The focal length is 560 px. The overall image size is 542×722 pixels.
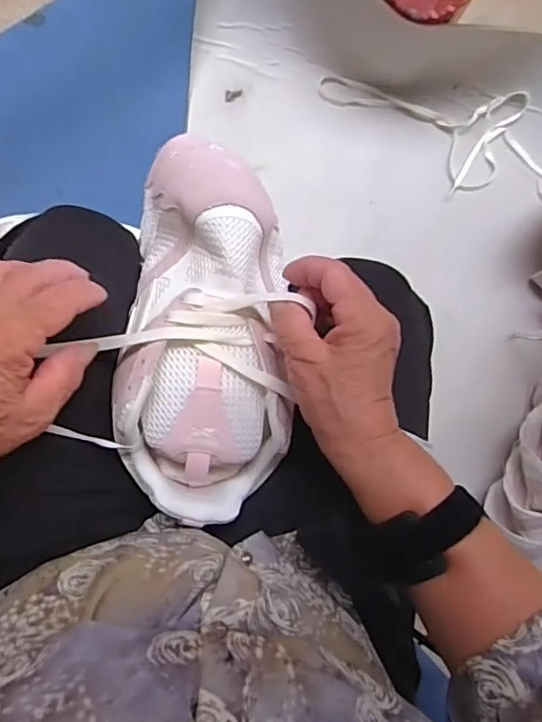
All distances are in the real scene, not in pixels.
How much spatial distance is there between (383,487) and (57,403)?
17.9 cm

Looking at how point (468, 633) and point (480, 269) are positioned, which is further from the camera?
point (480, 269)

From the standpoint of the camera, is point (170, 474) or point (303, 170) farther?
point (303, 170)

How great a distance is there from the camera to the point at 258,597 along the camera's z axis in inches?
11.98

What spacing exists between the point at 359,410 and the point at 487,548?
9.5 centimetres

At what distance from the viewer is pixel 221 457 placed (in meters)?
0.359

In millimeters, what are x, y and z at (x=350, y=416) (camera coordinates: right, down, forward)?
(41, 31, 307)

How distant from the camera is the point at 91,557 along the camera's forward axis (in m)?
0.328

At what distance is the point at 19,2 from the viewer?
2.506ft

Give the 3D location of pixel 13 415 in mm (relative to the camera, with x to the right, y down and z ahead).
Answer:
(-130, 28, 267)

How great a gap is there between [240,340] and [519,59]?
0.692 metres

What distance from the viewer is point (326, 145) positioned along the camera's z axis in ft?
2.726

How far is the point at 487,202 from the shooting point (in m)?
0.855

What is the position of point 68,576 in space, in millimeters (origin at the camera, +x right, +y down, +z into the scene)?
(-120, 128, 312)

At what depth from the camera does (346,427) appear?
0.306 metres

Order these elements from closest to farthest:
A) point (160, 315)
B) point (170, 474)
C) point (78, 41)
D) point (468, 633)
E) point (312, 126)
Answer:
1. point (468, 633)
2. point (160, 315)
3. point (170, 474)
4. point (78, 41)
5. point (312, 126)

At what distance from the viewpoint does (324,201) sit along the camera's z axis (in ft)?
2.647

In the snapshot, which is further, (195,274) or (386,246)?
(386,246)

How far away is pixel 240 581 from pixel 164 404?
0.388 ft

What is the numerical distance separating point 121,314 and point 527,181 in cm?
71.3

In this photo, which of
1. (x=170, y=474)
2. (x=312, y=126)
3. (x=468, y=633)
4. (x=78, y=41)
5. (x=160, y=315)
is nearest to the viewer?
(x=468, y=633)

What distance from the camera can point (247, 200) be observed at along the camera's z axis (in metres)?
0.368

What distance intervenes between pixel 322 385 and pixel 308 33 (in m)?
0.674
